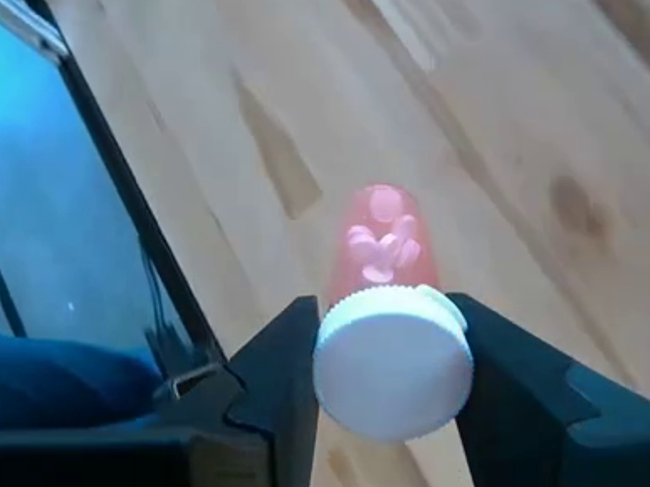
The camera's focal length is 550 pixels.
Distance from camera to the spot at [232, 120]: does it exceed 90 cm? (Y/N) N
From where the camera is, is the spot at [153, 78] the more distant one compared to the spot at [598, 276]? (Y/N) Y
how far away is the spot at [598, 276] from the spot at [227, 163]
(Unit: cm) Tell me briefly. Just about 24.5 cm.
